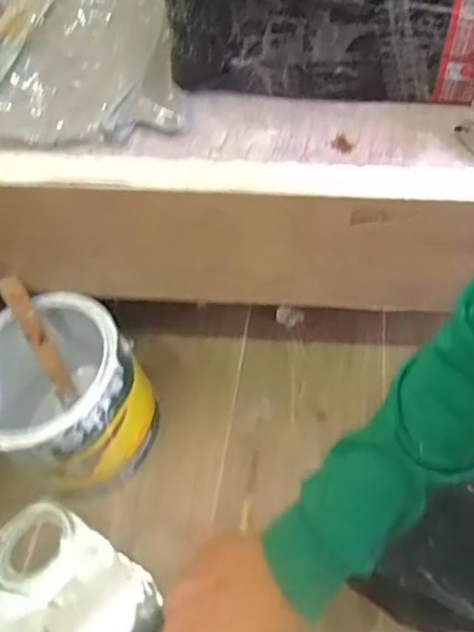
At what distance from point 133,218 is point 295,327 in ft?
1.28

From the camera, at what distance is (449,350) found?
0.38 m

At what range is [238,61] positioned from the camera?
0.58 meters

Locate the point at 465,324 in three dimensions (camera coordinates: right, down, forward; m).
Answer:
(0.148, 0.006, 0.378)

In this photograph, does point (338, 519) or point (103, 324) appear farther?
point (103, 324)

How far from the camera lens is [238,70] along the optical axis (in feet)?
1.96

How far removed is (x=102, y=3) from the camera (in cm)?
75.2

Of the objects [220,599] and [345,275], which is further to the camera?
[345,275]

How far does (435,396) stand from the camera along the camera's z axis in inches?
15.21

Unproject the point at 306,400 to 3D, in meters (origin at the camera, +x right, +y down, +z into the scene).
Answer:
(0.102, 0.111, 0.878)

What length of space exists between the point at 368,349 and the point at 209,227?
38.7 centimetres

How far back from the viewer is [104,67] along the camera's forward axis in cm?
71.3

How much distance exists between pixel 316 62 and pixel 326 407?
49.1 cm

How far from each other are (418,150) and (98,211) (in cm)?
32.3

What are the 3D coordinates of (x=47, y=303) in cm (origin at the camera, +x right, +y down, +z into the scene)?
(-21.1, -2.4, 75.0)

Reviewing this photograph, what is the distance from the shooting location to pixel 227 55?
1.874 ft

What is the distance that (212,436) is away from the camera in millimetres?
874

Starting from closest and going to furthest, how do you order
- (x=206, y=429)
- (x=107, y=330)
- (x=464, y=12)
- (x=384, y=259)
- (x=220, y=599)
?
(x=220, y=599) < (x=464, y=12) < (x=384, y=259) < (x=107, y=330) < (x=206, y=429)

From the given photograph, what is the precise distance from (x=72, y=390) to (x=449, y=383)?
1.676 ft

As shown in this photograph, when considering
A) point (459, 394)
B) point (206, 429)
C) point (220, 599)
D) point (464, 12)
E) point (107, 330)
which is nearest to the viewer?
point (459, 394)

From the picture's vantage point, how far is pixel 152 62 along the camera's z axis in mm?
690

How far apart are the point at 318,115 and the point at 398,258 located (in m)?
0.18

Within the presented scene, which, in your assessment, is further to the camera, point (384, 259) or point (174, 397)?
point (174, 397)
